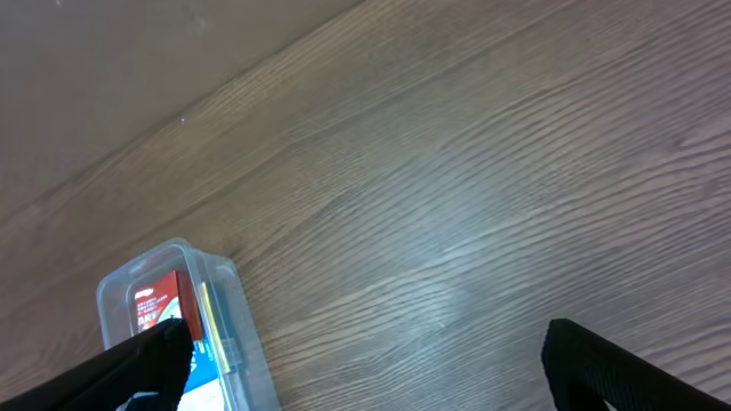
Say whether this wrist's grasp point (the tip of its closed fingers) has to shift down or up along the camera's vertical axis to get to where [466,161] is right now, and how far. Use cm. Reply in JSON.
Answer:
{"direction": "up", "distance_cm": 8.5}

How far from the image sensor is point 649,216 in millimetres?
371

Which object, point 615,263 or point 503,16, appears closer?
point 615,263

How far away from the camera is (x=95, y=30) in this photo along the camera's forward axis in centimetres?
44.5

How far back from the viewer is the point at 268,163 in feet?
1.705

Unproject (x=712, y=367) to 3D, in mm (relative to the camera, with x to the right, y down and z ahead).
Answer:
(315, 147, 331)

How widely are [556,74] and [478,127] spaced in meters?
0.107

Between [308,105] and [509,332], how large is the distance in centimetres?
38.2

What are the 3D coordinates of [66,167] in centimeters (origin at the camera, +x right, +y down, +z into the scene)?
(-49.3, -6.1, 61.3)

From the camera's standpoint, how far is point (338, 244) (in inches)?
18.20

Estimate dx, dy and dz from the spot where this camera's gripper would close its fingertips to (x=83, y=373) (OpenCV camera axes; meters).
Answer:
(-0.049, -0.005, -0.030)

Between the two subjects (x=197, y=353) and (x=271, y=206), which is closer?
(x=197, y=353)

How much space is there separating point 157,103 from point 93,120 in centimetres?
9.5

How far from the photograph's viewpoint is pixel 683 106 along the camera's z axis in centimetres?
38.4

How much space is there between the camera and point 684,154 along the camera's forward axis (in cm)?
37.4

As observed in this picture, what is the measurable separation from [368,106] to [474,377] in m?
0.347

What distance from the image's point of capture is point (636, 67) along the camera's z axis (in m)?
0.405

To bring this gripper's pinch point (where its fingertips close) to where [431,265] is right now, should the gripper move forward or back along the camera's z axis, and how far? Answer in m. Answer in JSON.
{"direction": "forward", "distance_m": 0.329}

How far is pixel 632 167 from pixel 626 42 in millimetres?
147

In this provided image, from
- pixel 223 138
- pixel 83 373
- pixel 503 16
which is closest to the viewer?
pixel 83 373

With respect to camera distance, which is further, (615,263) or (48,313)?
(48,313)

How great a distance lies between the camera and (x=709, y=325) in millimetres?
338

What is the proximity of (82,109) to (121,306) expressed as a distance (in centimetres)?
30.0

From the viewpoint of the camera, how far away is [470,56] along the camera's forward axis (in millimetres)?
466

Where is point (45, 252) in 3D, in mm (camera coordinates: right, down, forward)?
(-528, 81, 610)

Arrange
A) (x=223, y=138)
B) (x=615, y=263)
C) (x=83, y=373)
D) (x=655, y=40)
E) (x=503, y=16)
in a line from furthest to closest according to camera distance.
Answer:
(x=223, y=138) → (x=503, y=16) → (x=655, y=40) → (x=615, y=263) → (x=83, y=373)

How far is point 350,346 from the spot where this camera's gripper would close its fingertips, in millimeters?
361
